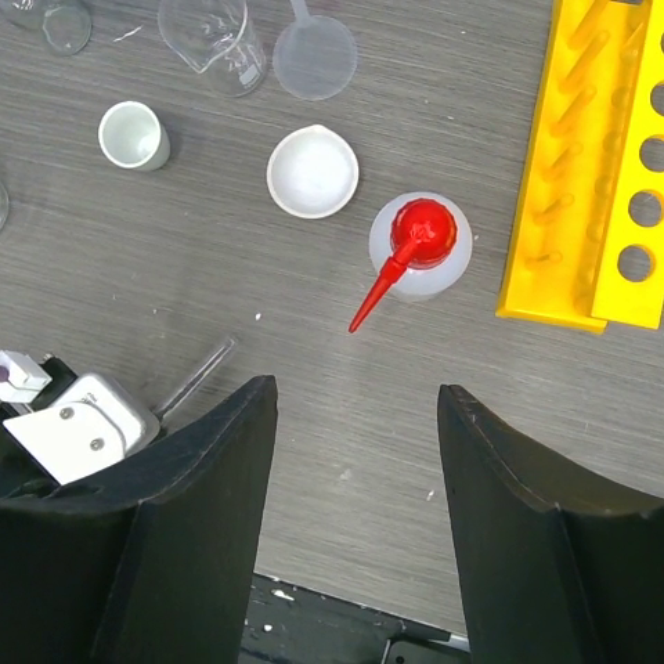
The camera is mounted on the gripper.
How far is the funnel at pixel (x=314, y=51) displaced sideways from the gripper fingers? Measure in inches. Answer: 1.4 inches to the left
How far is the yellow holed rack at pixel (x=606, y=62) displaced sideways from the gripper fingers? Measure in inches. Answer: 6.7 inches to the right
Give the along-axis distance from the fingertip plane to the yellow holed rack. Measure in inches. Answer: approximately 11.9 inches
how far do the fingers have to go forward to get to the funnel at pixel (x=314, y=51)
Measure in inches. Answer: approximately 13.3 inches
